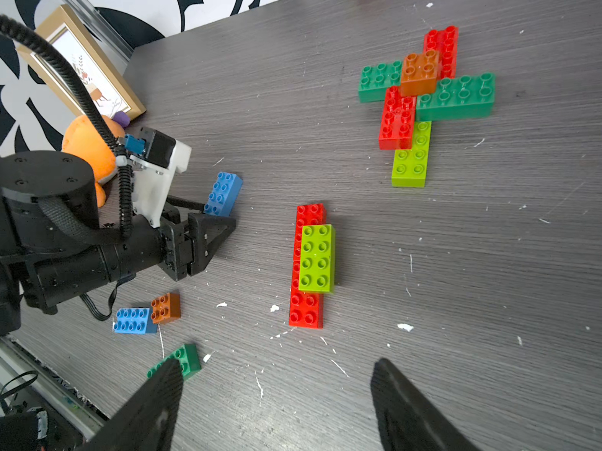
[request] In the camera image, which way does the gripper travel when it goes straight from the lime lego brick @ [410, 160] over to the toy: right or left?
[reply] left
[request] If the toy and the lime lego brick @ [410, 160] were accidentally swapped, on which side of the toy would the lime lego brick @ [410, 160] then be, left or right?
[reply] left
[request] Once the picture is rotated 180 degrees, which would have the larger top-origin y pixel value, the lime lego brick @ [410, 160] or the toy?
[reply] the lime lego brick
